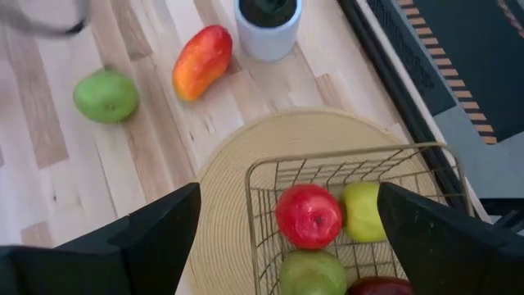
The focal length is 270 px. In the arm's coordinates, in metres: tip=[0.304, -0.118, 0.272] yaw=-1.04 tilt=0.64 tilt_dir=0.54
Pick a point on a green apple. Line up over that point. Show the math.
Green apple: pixel (361, 211)
Spot straight below the gripper: (275, 214)
Offset right in the picture ≈ 0.102 m
Offset up in the picture ≈ 0.003 m
Picture right, in the arm's axes = (cos(yaw), sin(yaw)) = (cos(-1.04), sin(-1.04)) = (0.506, -0.862)
Picture up, in the arm's axes = (-sin(yaw), cos(yaw)) = (0.862, 0.506)
Move = offset right × picture right + offset up × picture up = 0.102 × (0.506, -0.862) + 0.003 × (0.862, 0.506) = (0.054, -0.086) m
Target = tip + move = (0.304, -0.118) + (0.054, -0.086) = (0.358, -0.204) m
Distance to move = √(0.054² + (-0.086)²) = 0.102 m
Lined up before the move (within 0.02 m)? 0.102 ≥ 0.02, so no
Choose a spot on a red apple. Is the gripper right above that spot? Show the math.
Red apple: pixel (309, 215)
Spot straight below the gripper: (275, 214)
Offset right in the picture ≈ 0.038 m
Offset up in the picture ≈ -0.002 m
Picture right, in the arm's axes = (cos(yaw), sin(yaw)) = (cos(-1.04), sin(-1.04)) = (0.506, -0.862)
Picture up, in the arm's axes = (-sin(yaw), cos(yaw)) = (0.862, 0.506)
Move = offset right × picture right + offset up × picture up = 0.038 × (0.506, -0.862) + (-0.002) × (0.862, 0.506) = (0.018, -0.034) m
Target = tip + move = (0.304, -0.118) + (0.018, -0.034) = (0.322, -0.152) m
Distance to move = √(0.018² + (-0.034)²) = 0.038 m
Lined up (within 0.02 m)? 0.038 ≥ 0.02, so no
